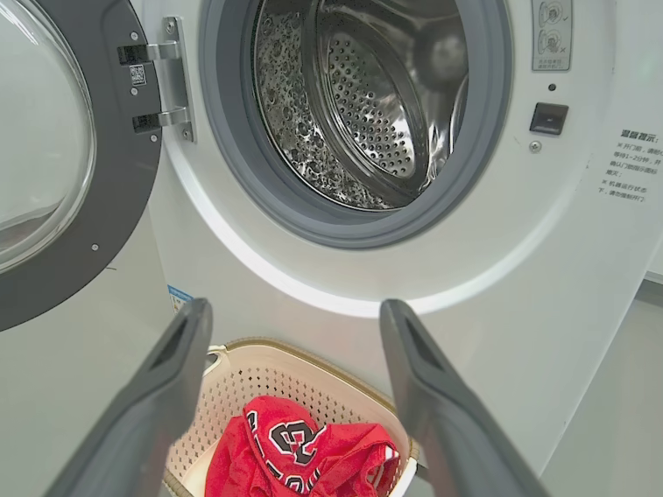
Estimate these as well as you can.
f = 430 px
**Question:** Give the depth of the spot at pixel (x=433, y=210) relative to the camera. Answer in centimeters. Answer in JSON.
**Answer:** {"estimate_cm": 40.4}

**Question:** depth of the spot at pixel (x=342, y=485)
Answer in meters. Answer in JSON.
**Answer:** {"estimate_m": 0.461}

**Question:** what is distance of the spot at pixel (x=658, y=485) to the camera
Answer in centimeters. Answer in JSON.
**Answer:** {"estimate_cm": 55.7}

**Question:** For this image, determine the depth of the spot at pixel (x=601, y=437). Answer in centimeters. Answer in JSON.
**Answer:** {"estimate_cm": 62.4}

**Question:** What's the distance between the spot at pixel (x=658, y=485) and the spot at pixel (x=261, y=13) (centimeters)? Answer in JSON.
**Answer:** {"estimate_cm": 75.2}

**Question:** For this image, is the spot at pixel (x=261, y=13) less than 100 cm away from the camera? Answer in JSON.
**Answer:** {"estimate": true}

